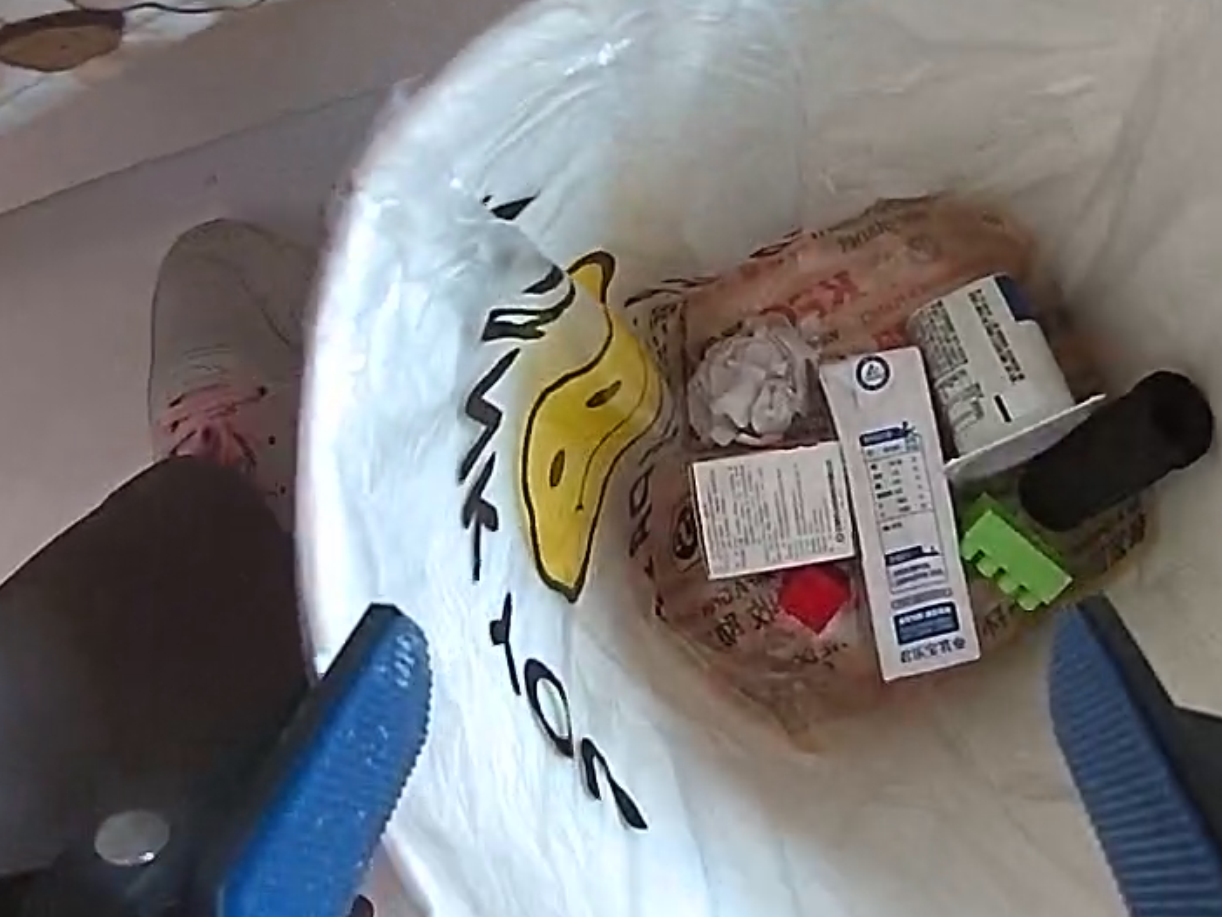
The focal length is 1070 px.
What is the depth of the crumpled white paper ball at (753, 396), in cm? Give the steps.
Physical size ≈ 4.4 cm
Edge pixels: (753, 325), (753, 447)
Size in pixels = 447 - 325 = 122 px
Depth = focal length × physical size / size in pixels = 1070 × 4.4 / 122 = 38.6 cm
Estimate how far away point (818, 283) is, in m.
0.406
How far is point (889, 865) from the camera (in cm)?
26.6
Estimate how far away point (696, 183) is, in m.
0.234
